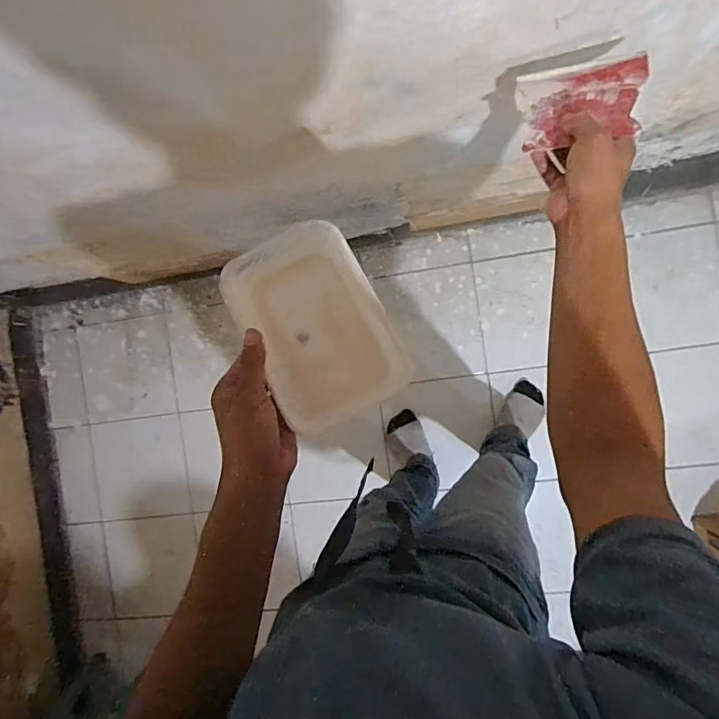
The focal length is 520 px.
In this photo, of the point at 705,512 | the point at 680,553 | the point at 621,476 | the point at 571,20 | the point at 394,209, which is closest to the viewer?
the point at 680,553

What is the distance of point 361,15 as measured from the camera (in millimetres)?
464

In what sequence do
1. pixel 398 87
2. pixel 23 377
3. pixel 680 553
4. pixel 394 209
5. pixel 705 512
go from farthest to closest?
pixel 23 377 → pixel 705 512 → pixel 394 209 → pixel 398 87 → pixel 680 553

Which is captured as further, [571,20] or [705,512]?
[705,512]

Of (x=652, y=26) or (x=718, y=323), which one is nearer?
(x=652, y=26)

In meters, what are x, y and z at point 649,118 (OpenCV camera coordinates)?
(0.433, -0.360, 0.770)

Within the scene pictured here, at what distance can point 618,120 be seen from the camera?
0.500 m

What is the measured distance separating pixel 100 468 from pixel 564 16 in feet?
4.824

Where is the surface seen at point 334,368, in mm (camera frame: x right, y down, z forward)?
(-23, 8, 476)

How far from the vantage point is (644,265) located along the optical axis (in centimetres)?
127.3

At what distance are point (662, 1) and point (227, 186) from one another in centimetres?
61.0

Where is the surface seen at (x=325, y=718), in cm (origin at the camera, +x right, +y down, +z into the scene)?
(-2.9, 30.8, 44.2)

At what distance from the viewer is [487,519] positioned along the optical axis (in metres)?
0.703

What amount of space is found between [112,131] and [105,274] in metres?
0.646

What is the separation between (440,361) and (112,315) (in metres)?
0.919

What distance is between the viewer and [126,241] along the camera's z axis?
102.7 cm

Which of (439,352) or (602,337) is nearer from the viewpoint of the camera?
(602,337)

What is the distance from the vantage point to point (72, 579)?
1.435 meters

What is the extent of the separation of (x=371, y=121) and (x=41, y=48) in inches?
14.47

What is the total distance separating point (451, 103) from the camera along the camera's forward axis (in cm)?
65.1

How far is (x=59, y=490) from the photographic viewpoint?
4.635ft

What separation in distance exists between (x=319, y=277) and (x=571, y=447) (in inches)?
10.63

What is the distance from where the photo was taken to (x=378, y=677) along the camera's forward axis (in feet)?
1.524
